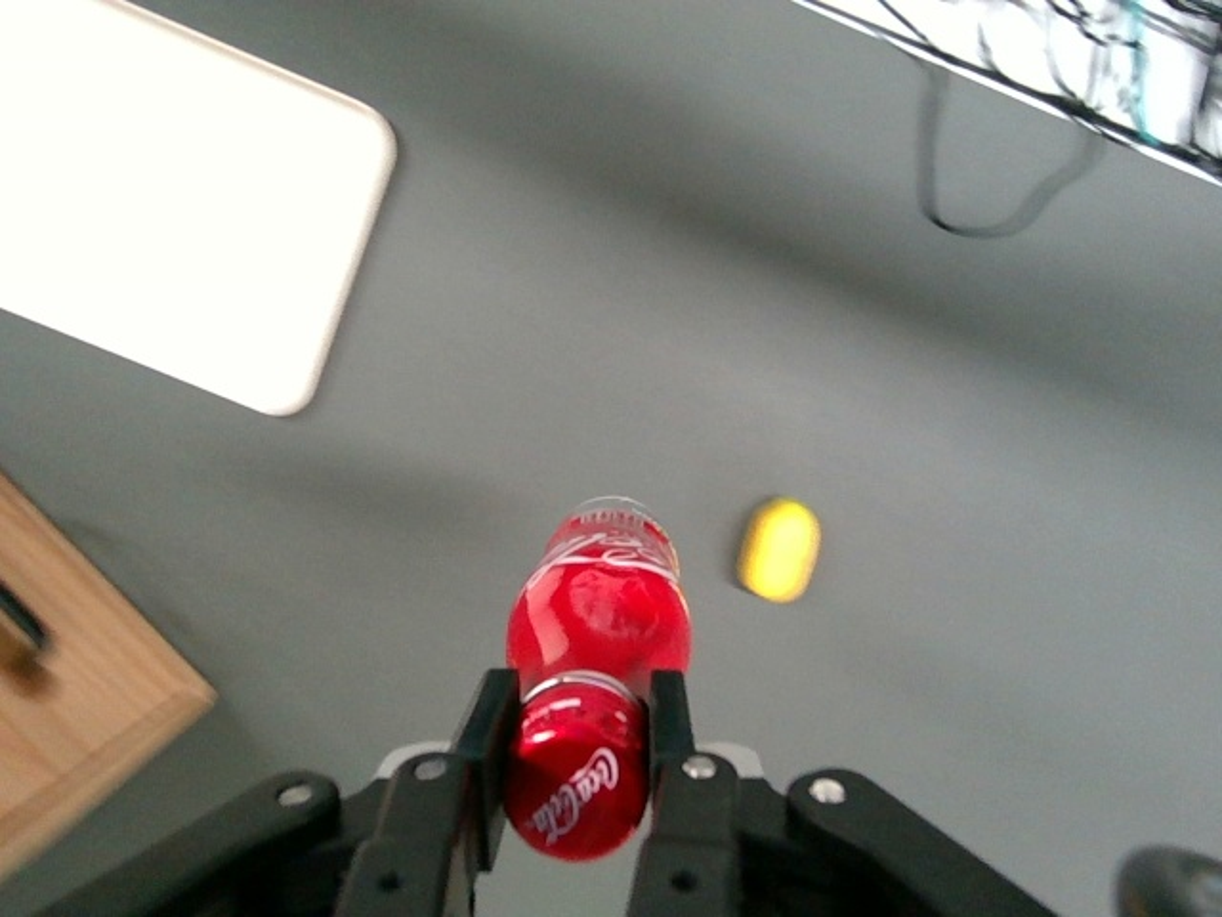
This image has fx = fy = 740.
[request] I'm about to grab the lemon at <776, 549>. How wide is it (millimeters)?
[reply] It measures about 62 mm.
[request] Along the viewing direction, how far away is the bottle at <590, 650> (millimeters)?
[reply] I'd estimate 159 mm.
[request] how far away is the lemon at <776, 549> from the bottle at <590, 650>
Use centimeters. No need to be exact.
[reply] Estimated: 46 cm.
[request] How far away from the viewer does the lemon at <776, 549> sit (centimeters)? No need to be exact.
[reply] I'd estimate 60 cm.
